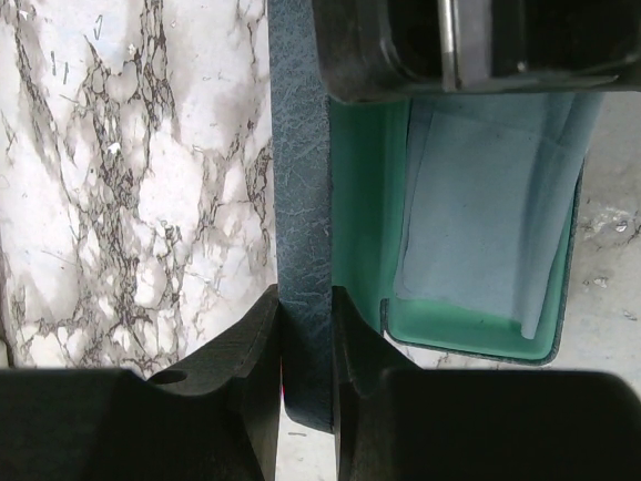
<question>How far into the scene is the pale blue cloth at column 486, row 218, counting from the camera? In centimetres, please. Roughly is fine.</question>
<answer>17 centimetres.</answer>
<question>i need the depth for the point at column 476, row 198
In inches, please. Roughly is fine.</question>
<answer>7 inches.</answer>
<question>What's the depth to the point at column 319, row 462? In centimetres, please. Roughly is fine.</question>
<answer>27 centimetres.</answer>
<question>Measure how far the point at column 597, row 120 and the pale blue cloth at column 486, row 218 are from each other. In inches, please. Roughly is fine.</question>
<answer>2 inches.</answer>
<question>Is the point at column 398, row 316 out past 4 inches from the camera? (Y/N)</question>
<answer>Y.</answer>
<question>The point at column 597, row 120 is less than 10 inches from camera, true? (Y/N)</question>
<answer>Y.</answer>
